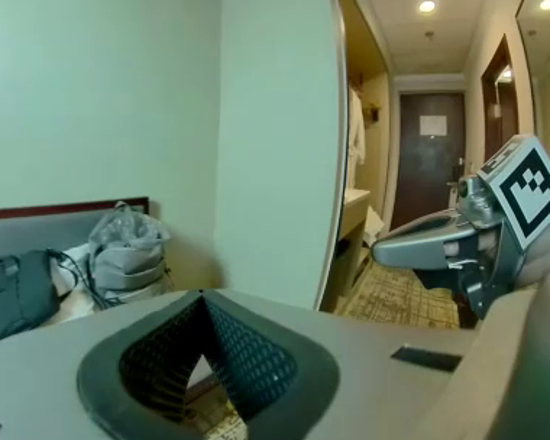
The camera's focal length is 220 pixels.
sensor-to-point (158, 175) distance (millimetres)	868
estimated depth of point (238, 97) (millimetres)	1012
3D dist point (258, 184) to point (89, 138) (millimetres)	779
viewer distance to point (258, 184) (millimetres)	1063
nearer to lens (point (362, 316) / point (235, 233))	point (235, 233)
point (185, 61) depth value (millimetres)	824
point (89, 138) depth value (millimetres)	563
